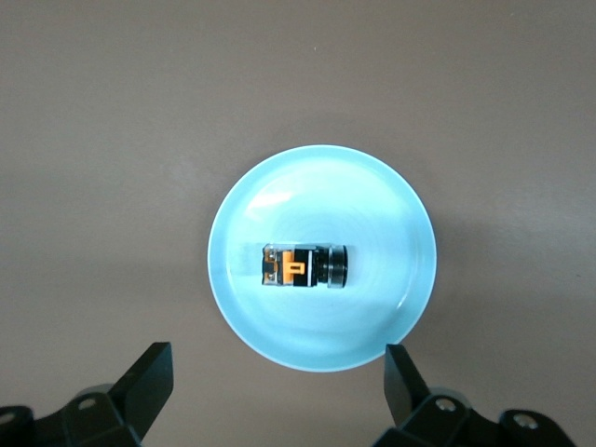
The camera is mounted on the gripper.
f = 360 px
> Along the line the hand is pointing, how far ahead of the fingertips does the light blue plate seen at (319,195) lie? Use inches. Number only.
5.8
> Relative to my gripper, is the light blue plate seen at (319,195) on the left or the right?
right
